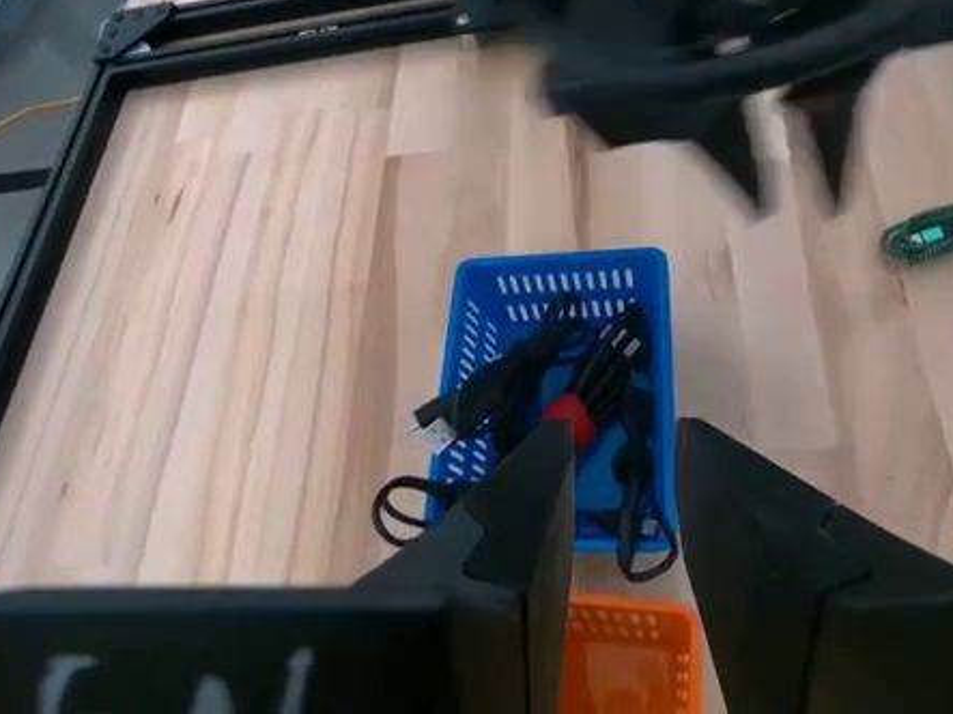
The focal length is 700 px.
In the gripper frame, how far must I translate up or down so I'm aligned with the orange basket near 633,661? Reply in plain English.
The orange basket near 633,661 is 19.6 cm down.
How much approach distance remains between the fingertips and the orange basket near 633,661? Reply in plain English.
Roughly 15.3 cm.
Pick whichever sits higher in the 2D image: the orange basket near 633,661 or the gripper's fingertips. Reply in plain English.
In the 2D image, the gripper's fingertips appear higher than the orange basket near 633,661.
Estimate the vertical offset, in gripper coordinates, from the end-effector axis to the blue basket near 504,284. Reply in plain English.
Move the gripper 5.2 cm down.
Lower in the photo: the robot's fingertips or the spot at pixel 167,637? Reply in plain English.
In the photo, the spot at pixel 167,637 appears lower than the robot's fingertips.
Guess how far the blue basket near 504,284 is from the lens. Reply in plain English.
Estimated at 38.9 cm.
